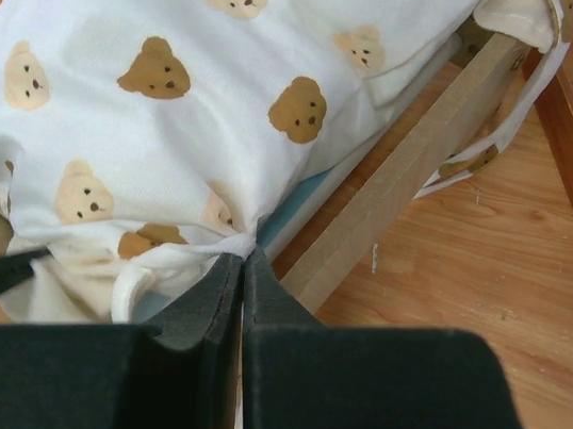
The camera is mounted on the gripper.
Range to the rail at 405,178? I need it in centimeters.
approx. 24.1 cm
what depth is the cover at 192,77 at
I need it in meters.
approx. 0.219 m
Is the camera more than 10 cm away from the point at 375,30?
yep
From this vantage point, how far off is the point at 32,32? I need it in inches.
approx. 8.7 in
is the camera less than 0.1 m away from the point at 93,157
nope
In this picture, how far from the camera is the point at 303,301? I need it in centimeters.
approx. 24.0 cm
